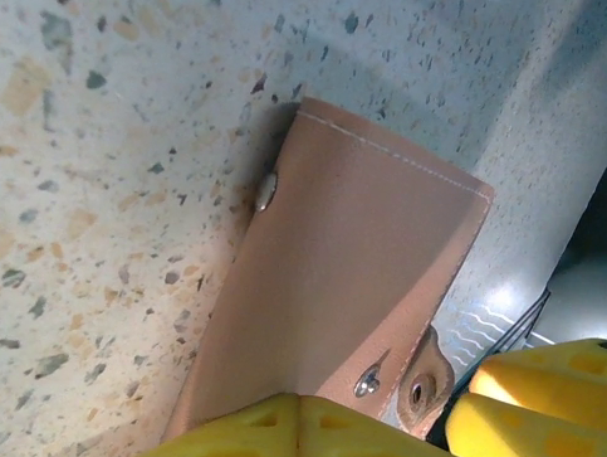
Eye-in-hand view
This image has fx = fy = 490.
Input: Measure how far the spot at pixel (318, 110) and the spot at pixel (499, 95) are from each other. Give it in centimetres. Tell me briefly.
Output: Straight-line distance, the spot at pixel (318, 110) to the spot at pixel (499, 95): 10.7 cm.
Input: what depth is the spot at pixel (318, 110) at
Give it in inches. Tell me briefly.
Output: The camera is separated from the spot at pixel (318, 110) by 2.9 in.
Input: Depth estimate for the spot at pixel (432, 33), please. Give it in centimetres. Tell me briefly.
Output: The estimated depth of the spot at pixel (432, 33) from the camera is 10.7 cm.
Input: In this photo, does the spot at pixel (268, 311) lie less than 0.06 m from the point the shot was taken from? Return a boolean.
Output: false
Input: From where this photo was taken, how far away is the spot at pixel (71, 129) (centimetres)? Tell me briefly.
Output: The distance from the camera to the spot at pixel (71, 129) is 5.3 cm.
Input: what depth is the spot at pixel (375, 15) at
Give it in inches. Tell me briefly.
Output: The spot at pixel (375, 15) has a depth from the camera of 3.5 in.
